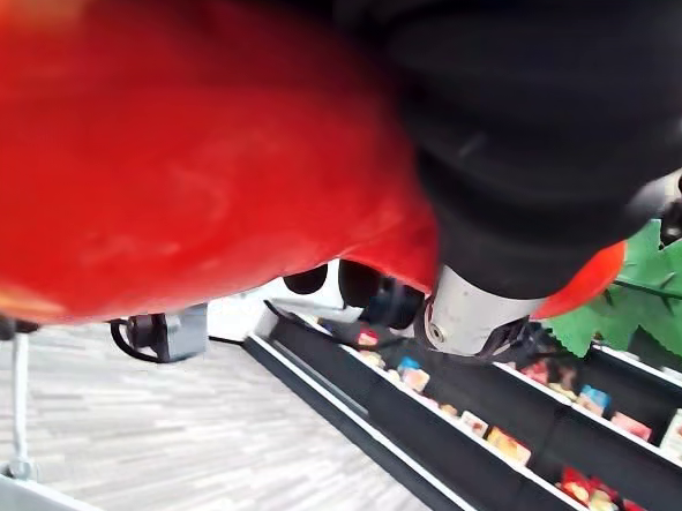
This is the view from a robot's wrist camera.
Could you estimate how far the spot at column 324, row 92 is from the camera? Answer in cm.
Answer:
6.3 cm
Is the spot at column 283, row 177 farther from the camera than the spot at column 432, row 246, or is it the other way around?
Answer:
the spot at column 432, row 246
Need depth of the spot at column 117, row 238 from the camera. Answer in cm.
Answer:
5.5 cm
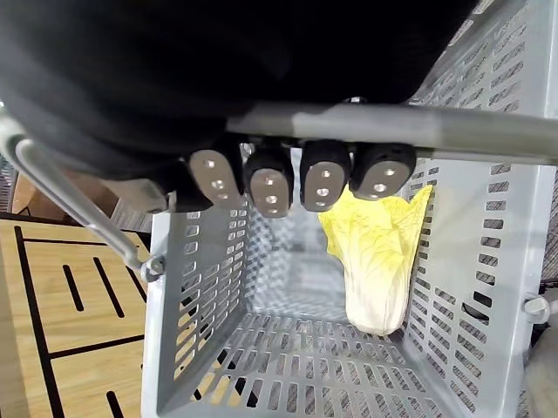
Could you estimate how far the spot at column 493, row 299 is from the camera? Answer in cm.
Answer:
17.2 cm
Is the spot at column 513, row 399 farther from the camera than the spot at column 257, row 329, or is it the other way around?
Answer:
the spot at column 257, row 329
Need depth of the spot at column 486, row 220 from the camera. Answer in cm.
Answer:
18.7 cm
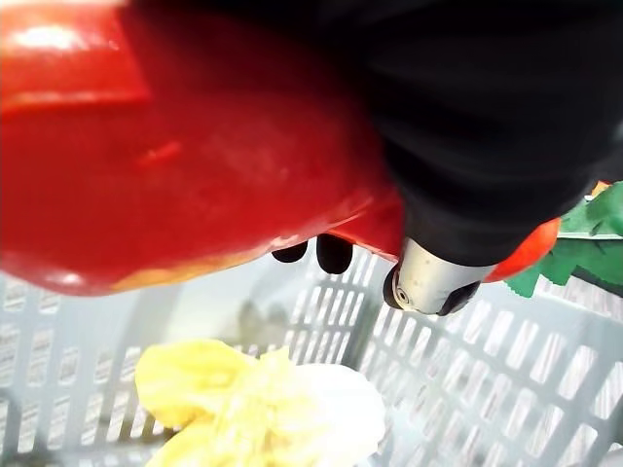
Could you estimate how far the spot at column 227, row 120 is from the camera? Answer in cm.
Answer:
5.6 cm
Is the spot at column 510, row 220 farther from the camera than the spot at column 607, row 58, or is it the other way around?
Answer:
the spot at column 510, row 220
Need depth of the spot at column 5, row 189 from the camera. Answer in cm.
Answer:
4.4 cm
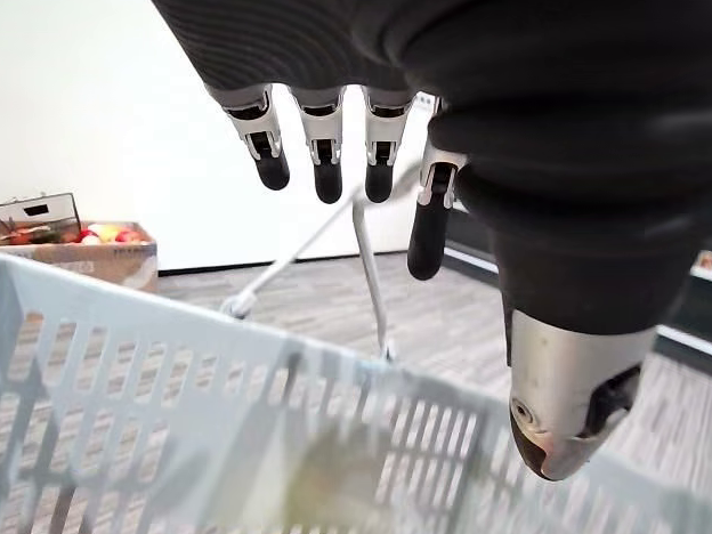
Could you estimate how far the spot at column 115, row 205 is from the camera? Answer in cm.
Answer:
129.6 cm
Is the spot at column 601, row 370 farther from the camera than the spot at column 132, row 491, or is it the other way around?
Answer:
the spot at column 132, row 491
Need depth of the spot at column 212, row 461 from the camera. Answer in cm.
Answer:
19.7 cm
